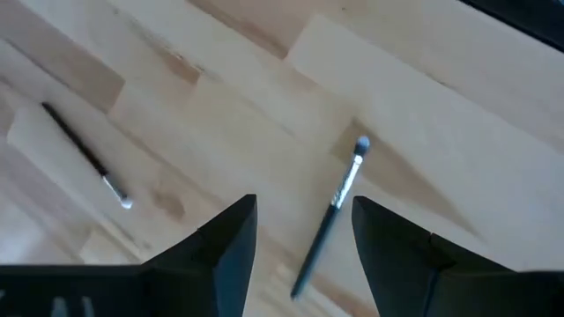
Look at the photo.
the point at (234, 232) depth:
73 mm
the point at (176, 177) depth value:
249 mm
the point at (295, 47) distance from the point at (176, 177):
148 mm
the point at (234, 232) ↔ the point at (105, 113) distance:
259 mm
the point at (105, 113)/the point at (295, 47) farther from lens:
The point at (105, 113)
